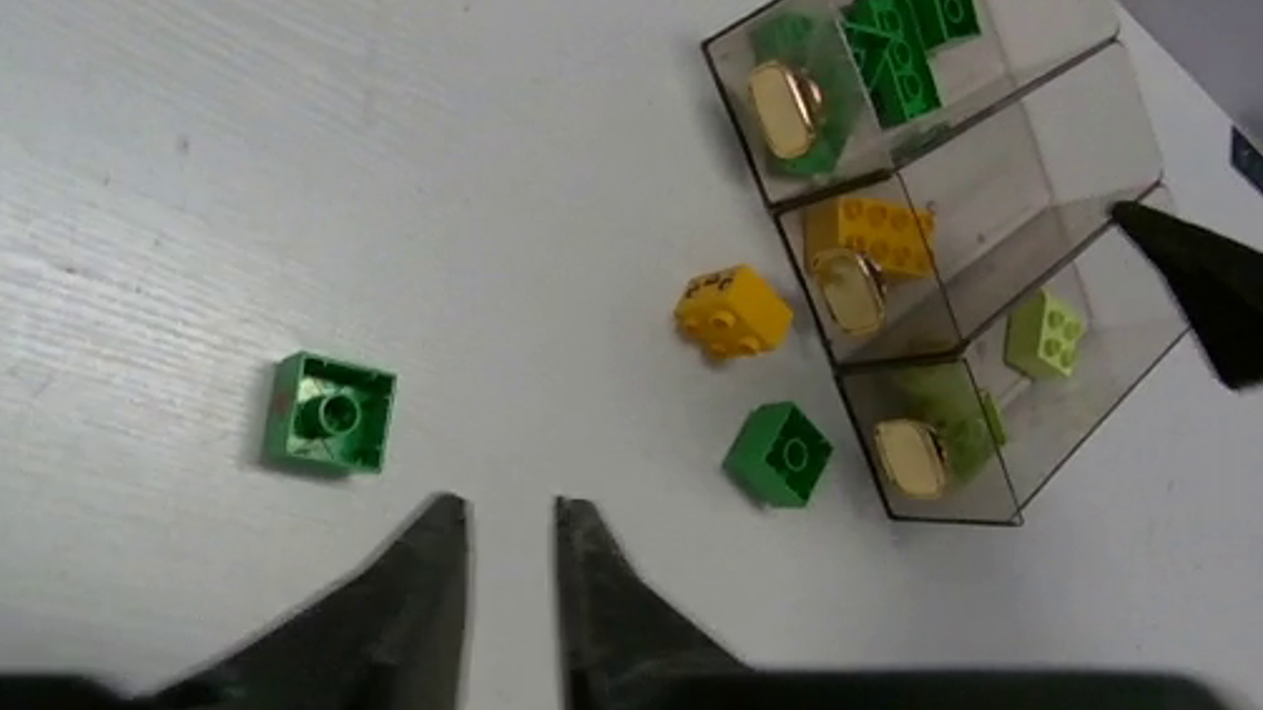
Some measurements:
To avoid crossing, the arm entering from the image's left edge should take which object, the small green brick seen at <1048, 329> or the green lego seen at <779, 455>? the green lego
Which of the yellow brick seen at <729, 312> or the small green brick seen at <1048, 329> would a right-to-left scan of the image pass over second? the yellow brick
